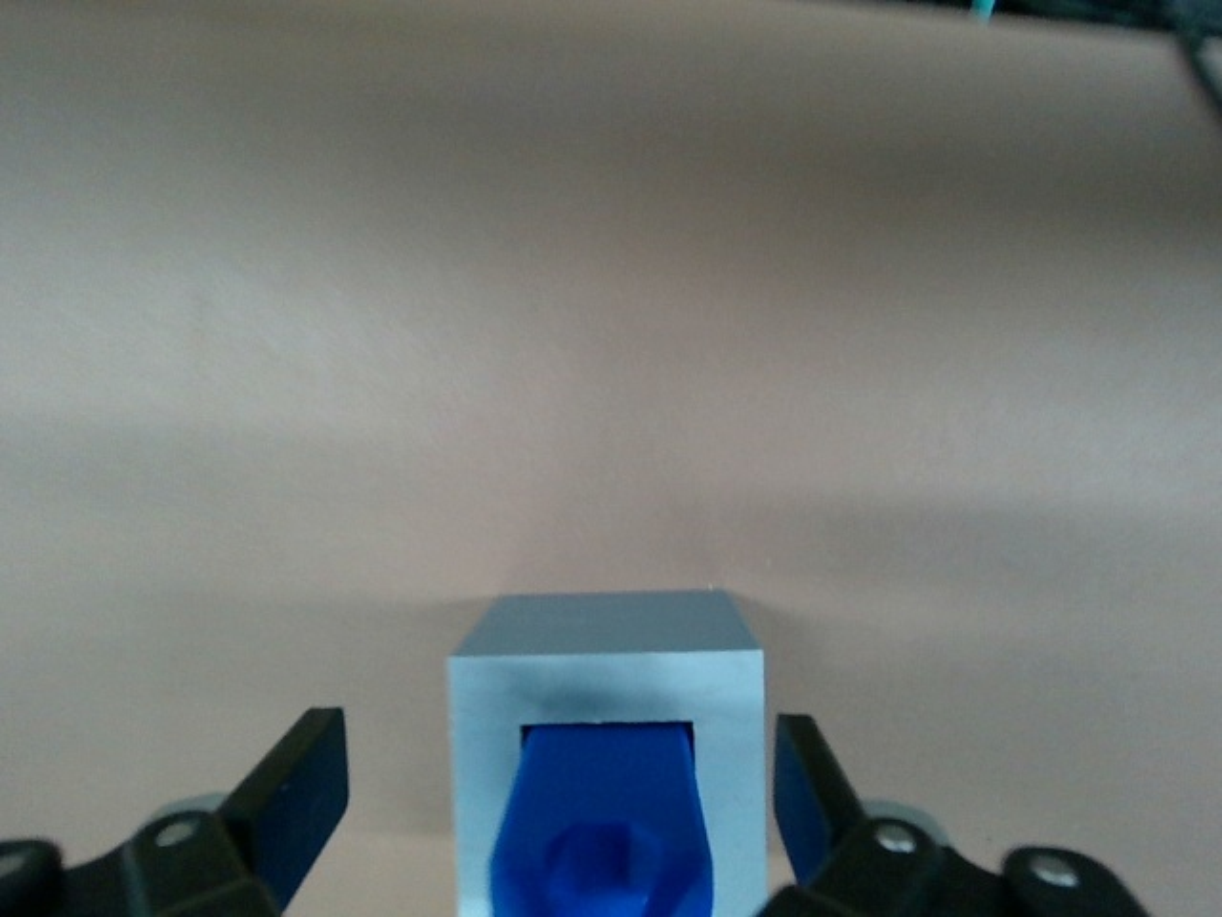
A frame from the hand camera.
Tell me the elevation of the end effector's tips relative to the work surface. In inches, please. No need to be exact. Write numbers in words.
Five inches
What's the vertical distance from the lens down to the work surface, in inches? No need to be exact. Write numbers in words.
Eleven inches
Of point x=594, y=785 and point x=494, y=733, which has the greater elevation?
Point x=594, y=785
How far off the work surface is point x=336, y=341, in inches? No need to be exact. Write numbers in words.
Zero inches
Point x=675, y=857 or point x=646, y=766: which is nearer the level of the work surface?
Point x=646, y=766
